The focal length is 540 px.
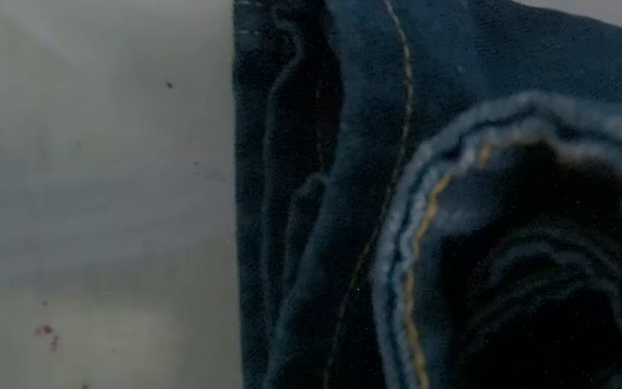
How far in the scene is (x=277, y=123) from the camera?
0.419 ft

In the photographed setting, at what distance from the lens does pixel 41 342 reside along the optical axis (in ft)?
0.40

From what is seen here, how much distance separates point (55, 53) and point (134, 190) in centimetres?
2.9

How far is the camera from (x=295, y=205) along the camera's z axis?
117 millimetres

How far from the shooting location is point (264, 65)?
0.13 m

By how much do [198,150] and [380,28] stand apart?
5.1 centimetres

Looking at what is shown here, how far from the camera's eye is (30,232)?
0.407 feet

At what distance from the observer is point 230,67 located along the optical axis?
141 mm

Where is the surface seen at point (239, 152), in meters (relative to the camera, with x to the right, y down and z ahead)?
(-0.014, -0.009, 0.134)

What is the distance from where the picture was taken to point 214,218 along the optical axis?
13.5 cm

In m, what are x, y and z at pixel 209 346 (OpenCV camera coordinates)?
(-0.020, 0.032, 0.130)

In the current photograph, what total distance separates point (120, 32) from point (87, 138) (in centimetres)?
2.3

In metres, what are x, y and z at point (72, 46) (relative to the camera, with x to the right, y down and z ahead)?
(-0.046, -0.028, 0.132)

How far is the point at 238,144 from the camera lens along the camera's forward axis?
134mm

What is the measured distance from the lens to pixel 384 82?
0.11 metres
